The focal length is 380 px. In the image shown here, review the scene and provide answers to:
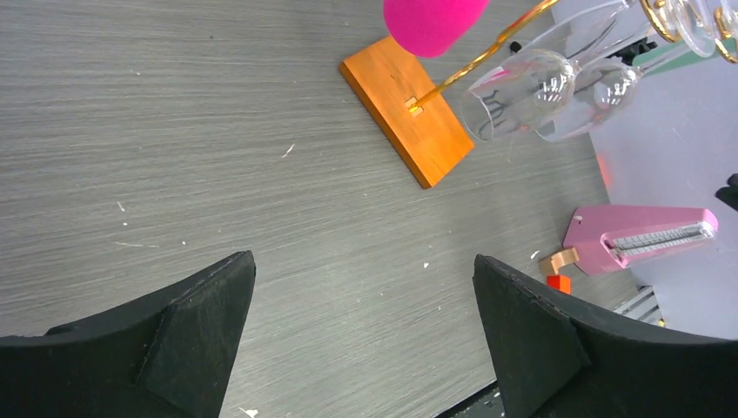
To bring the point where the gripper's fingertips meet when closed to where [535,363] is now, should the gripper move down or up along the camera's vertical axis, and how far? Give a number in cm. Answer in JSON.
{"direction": "down", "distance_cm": 1.9}

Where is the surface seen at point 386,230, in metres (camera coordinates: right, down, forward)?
(0.024, 0.027, 0.507)

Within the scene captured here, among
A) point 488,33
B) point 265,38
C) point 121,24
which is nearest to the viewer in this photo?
point 121,24

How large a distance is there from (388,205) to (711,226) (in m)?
0.476

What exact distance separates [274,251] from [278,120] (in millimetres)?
161

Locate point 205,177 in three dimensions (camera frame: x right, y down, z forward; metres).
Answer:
(-0.178, -0.036, 0.409)

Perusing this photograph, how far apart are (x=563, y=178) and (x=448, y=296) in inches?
14.78

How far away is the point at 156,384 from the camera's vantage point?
0.262ft

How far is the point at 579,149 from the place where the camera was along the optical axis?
77.6 centimetres

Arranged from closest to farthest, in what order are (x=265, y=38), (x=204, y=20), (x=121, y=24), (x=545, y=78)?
(x=545, y=78)
(x=121, y=24)
(x=204, y=20)
(x=265, y=38)

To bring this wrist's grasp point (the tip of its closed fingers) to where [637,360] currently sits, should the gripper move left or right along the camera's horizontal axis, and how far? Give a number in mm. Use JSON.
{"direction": "right", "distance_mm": 44}

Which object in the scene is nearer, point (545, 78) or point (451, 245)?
point (545, 78)

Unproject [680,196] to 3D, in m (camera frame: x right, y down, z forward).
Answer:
(0.606, -0.027, 0.724)

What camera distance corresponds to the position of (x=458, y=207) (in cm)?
57.8

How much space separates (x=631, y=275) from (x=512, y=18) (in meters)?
0.584

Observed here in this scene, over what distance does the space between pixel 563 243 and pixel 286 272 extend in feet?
1.690

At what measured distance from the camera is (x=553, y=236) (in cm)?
67.7

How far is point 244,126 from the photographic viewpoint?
0.440 meters

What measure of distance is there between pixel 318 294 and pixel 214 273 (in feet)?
1.126

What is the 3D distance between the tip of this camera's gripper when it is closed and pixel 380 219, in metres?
0.357

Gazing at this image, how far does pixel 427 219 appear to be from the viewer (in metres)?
0.545

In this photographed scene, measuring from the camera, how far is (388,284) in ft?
1.614

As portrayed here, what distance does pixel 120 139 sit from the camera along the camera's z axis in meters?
0.376

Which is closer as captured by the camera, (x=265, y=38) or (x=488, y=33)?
(x=265, y=38)

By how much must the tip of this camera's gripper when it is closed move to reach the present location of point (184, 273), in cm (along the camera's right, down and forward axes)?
(-18.5, 4.6, 23.1)

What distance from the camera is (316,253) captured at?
0.453 metres

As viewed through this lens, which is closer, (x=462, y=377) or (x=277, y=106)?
(x=277, y=106)
